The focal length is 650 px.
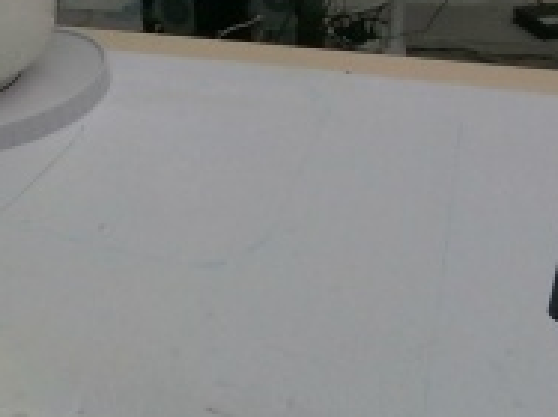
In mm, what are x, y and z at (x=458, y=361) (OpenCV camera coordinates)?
(59, 52, 237)

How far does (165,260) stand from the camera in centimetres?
27.5

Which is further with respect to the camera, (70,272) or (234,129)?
(234,129)

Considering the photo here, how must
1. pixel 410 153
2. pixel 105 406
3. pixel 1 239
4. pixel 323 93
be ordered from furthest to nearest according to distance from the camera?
pixel 323 93
pixel 410 153
pixel 1 239
pixel 105 406

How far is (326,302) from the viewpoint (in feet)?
0.847

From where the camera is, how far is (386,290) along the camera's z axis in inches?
10.40

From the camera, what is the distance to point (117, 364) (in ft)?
0.753

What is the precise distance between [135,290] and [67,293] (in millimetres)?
28

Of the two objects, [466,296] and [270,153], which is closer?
[466,296]

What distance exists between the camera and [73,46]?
1.427ft

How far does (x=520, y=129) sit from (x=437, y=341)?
0.543ft

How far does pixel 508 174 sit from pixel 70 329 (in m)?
0.216

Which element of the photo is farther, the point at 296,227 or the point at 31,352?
the point at 296,227

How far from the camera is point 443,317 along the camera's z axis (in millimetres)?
253

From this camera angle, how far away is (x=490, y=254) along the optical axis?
28.1 centimetres

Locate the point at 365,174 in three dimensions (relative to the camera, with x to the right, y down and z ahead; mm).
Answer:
(41, -17, 329)

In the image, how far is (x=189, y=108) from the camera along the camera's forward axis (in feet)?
1.265

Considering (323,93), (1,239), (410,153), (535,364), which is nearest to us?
(535,364)

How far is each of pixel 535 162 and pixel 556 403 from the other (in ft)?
0.478

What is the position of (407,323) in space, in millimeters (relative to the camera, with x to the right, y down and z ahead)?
(45, 42, 250)

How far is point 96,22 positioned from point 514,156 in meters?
2.190

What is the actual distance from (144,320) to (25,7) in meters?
0.203

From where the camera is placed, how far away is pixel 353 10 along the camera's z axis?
221.4 cm
